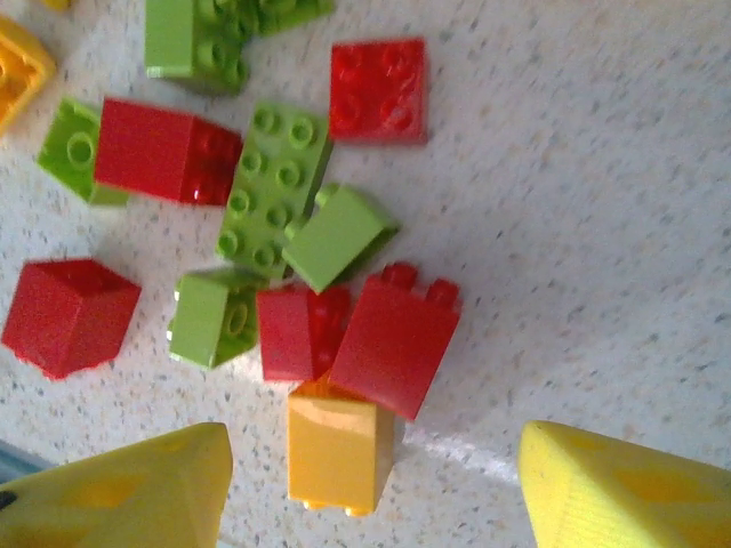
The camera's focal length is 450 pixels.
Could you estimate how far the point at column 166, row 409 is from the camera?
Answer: 20.4 centimeters.
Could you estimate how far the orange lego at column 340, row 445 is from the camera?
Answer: 15.0 centimeters.
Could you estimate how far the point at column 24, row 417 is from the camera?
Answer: 22.7 centimeters.
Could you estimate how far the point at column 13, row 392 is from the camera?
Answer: 22.7 centimeters.
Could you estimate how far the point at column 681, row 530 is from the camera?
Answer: 5.5 centimeters.
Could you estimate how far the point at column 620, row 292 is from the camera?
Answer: 15.3 centimeters.
